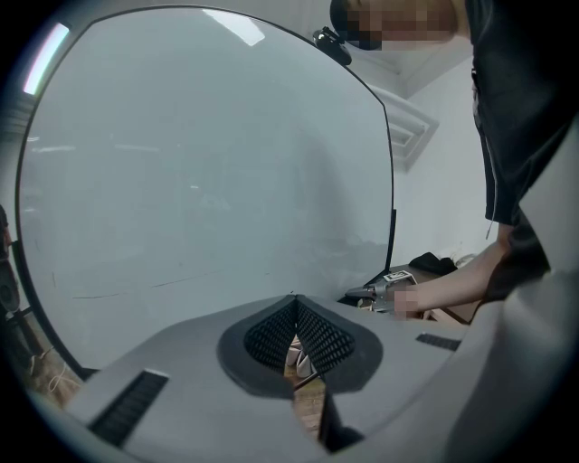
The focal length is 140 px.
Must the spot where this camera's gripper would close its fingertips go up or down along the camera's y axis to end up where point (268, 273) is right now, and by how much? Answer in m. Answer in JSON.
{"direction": "down", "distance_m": 0.035}

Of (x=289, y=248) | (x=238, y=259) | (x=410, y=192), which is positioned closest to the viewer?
(x=238, y=259)

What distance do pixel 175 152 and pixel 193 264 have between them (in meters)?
0.18

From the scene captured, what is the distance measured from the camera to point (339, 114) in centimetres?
32.0

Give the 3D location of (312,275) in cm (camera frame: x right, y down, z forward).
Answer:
(5.3, 11.6, 33.6)

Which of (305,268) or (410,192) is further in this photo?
(410,192)

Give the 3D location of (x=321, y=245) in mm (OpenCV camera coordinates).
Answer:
(75, 39, 338)

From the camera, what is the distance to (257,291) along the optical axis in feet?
0.84

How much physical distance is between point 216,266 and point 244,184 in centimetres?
14.8

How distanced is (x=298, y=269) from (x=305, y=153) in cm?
26.1

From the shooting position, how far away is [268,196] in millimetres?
245

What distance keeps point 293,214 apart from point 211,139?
20.3cm

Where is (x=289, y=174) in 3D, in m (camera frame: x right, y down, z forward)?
(-0.005, -0.111, 0.262)

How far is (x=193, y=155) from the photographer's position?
166mm

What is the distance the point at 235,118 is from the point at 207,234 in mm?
206

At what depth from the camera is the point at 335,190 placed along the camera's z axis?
0.34 metres

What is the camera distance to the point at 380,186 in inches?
19.27

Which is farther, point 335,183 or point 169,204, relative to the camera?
point 335,183

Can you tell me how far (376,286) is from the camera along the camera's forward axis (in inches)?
11.95

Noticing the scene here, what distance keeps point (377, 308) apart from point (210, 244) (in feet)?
1.21

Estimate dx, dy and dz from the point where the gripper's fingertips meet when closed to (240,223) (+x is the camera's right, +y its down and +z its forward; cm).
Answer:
(-9.6, -6.4, 11.4)

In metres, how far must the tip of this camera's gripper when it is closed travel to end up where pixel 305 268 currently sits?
0.21

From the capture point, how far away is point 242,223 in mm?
226

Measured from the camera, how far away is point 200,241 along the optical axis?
192 millimetres

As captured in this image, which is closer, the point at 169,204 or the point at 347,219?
the point at 169,204

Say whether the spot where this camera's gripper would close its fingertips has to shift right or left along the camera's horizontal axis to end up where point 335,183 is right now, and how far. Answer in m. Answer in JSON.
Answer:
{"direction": "right", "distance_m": 0.105}

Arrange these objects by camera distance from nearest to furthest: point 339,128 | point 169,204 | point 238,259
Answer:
point 169,204, point 238,259, point 339,128
